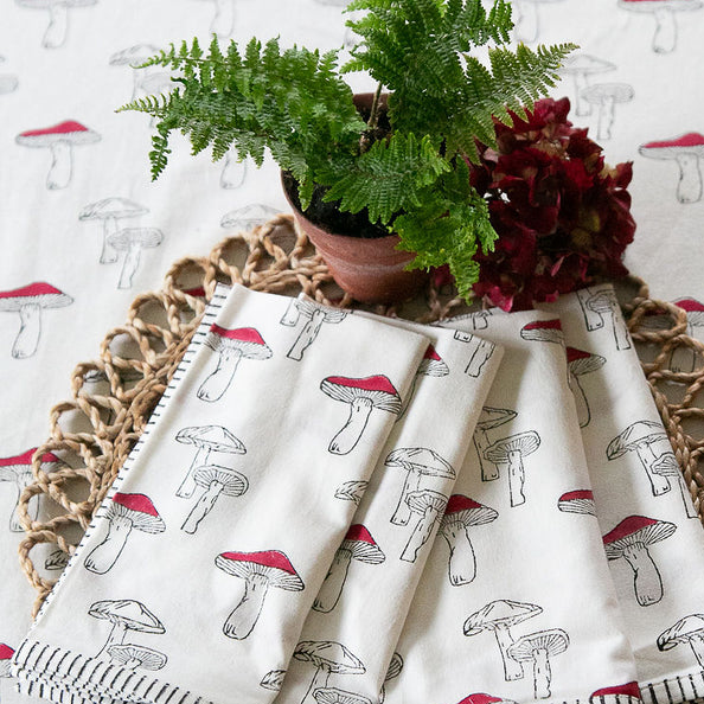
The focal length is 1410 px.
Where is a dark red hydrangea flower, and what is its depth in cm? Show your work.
Location: (550, 210)
Edge pixels: (548, 300), (552, 101)
Span in the image = sqrt((552 - 548)^2 + (300 - 101)^2) = 199 px
Real span: about 10.5 cm
Distance = focal length * real span / span in the image = 1410 * 10.5 / 199 = 74.4 cm
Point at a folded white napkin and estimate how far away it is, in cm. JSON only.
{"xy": [511, 586], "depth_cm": 69.3}
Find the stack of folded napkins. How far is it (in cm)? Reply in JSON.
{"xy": [396, 554], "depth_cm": 70.0}
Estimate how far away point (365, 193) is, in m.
0.678
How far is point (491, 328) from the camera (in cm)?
77.2
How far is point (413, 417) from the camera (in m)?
0.740
